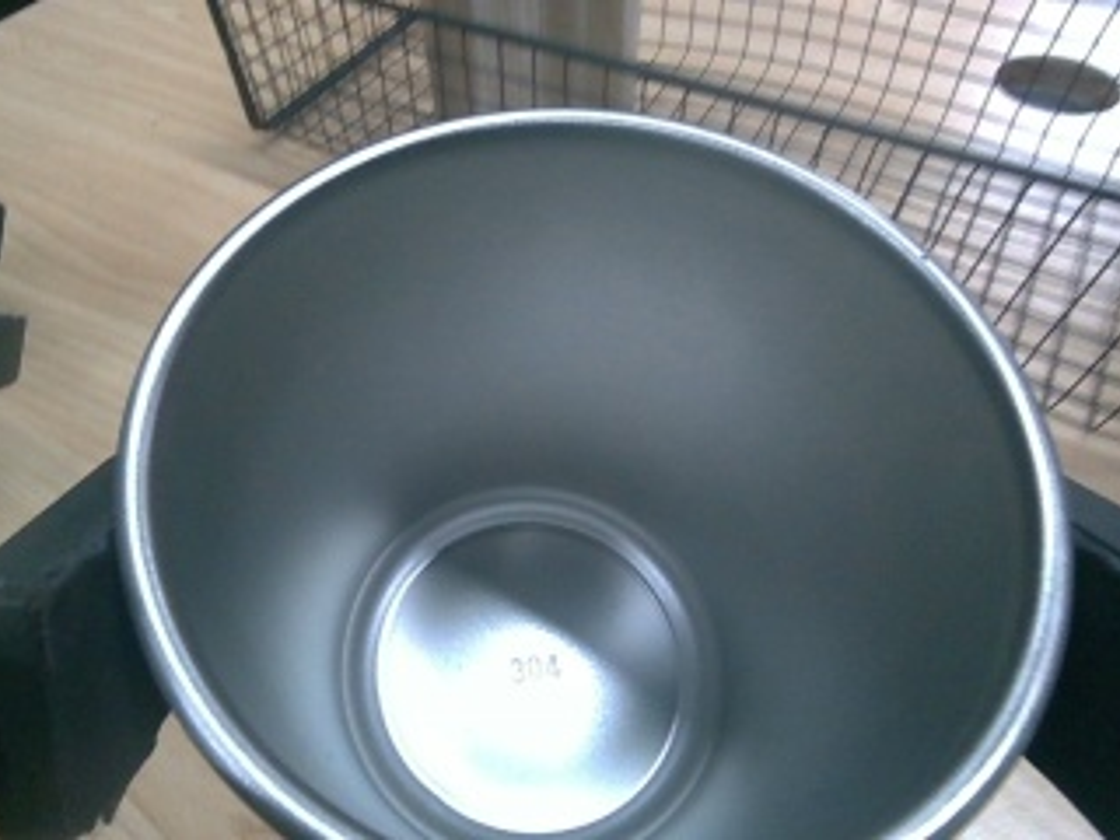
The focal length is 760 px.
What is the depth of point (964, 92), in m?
0.342
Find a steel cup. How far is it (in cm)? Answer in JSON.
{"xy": [593, 488], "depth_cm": 11.2}
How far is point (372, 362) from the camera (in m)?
0.093
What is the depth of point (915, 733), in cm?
6.8
